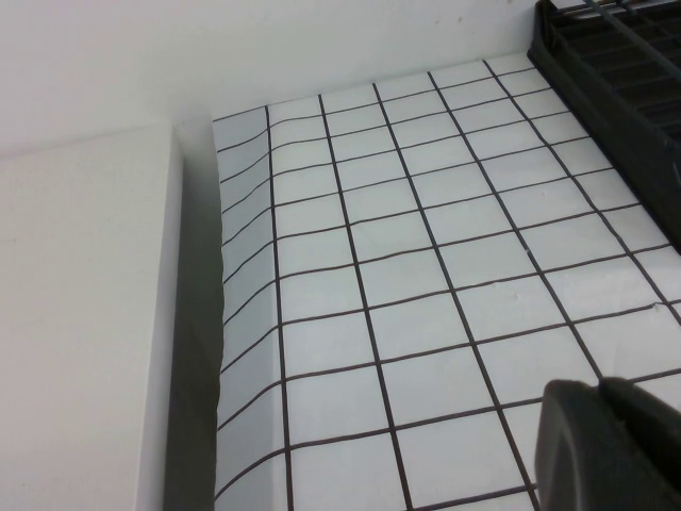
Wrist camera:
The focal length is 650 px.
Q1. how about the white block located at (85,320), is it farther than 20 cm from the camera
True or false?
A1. true

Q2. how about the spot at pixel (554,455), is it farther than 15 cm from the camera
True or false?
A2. false

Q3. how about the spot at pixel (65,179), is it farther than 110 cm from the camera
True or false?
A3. false

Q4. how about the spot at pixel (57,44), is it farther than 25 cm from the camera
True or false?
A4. true

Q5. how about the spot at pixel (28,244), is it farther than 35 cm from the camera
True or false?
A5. true

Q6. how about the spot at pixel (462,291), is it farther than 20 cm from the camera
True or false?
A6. true

